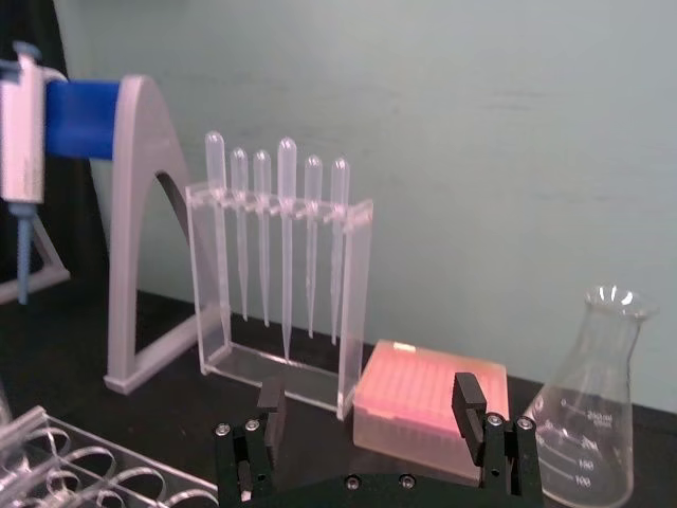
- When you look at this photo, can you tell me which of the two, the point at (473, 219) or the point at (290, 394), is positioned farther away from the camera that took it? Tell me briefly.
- the point at (473, 219)
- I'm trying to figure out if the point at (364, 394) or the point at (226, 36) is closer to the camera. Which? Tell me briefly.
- The point at (364, 394) is nearer the lens.
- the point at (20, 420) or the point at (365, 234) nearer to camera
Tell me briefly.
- The point at (20, 420) is the nearer one.
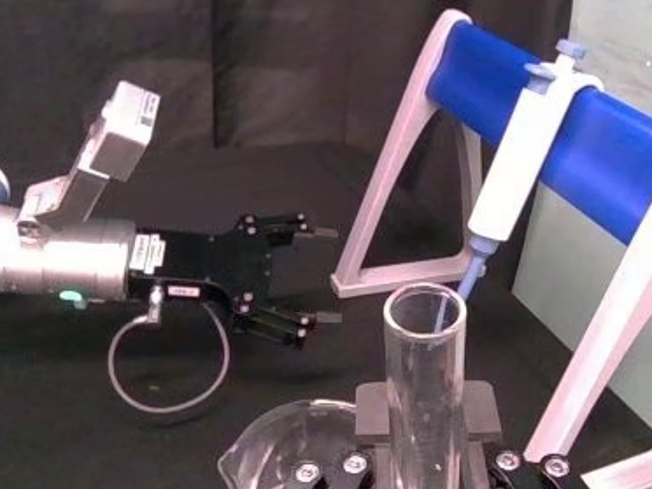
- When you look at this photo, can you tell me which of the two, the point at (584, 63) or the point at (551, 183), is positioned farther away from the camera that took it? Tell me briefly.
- the point at (584, 63)
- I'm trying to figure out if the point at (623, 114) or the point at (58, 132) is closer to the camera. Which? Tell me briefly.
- The point at (623, 114) is nearer the lens.
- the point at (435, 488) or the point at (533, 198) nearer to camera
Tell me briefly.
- The point at (435, 488) is the nearer one.
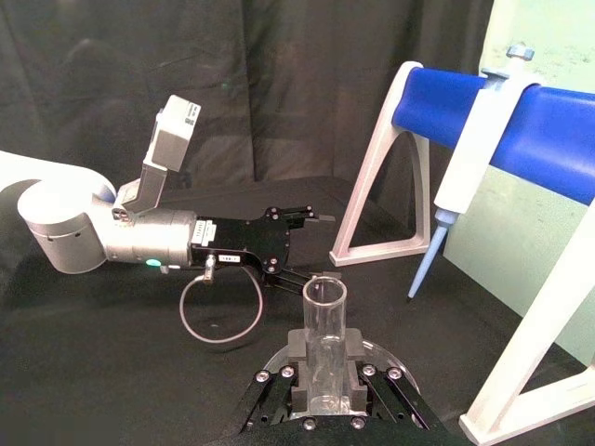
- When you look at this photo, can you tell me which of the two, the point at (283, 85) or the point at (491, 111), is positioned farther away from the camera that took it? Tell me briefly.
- the point at (283, 85)
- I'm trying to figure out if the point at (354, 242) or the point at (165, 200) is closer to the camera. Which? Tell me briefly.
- The point at (354, 242) is nearer the lens.
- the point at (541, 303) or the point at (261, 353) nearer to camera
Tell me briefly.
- The point at (541, 303) is the nearer one.
